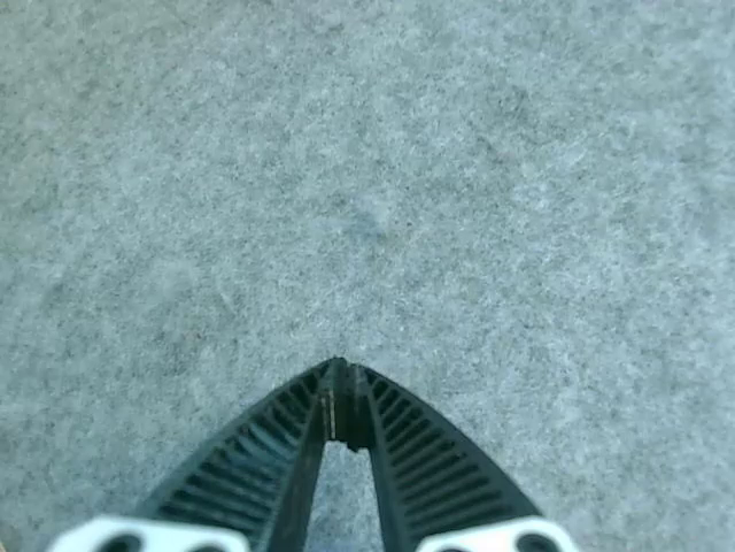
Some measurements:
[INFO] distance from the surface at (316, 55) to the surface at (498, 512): 0.20 m
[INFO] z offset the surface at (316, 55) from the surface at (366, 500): 0.07 m
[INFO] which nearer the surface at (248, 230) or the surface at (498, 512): the surface at (498, 512)
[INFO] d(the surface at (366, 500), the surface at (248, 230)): 0.10 m
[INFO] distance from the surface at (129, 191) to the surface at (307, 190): 0.08 m
